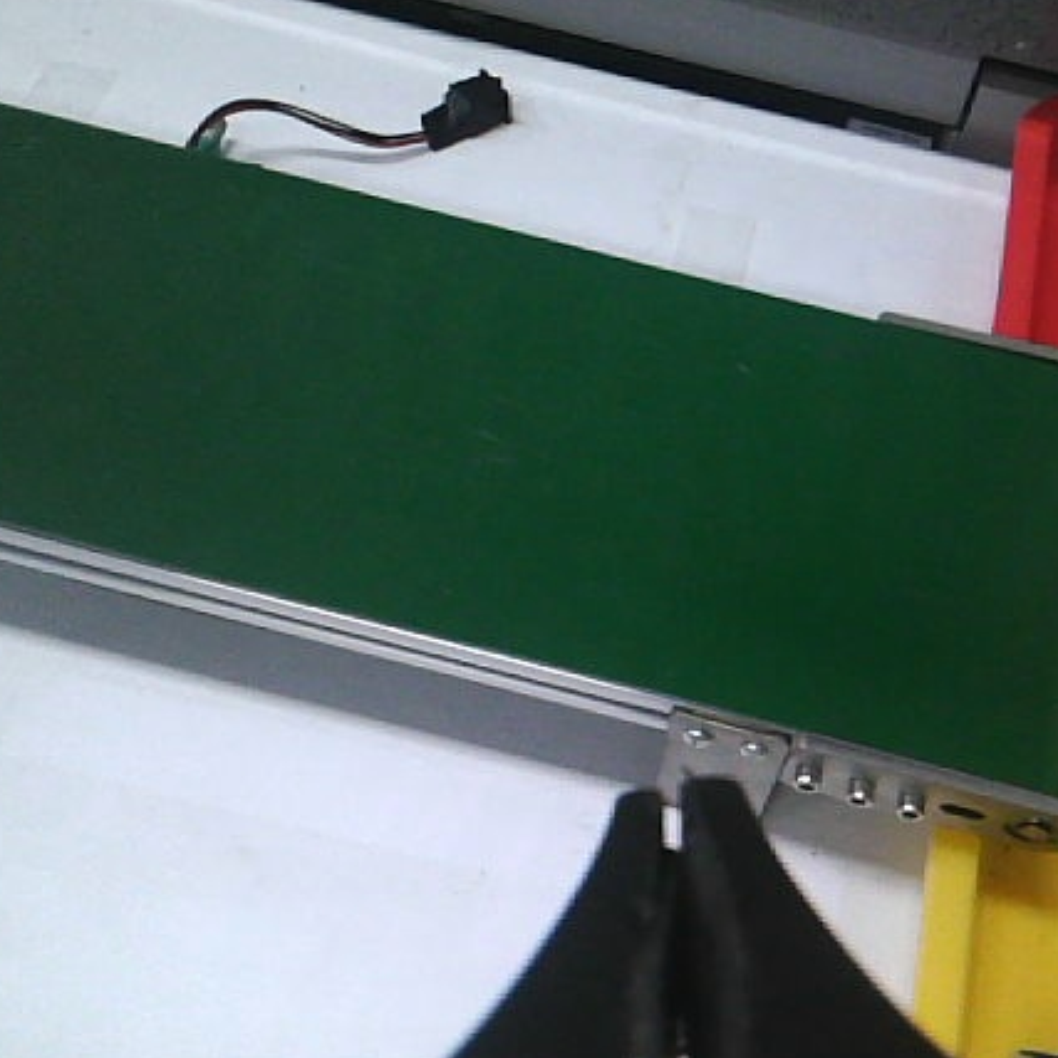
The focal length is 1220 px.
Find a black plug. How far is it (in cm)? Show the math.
Pixel: (474, 107)
Edge pixels: (424, 126), (507, 91)
Apparent size = sqrt((507 - 424)^2 + (126 - 91)^2) = 90 px
True size ≈ 3.9 cm
Distance from the camera = focal length * true size / apparent size = 1220 * 3.9 / 90 = 52.9 cm
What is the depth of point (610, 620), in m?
0.335
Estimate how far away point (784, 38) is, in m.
0.530
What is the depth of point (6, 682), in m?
0.383
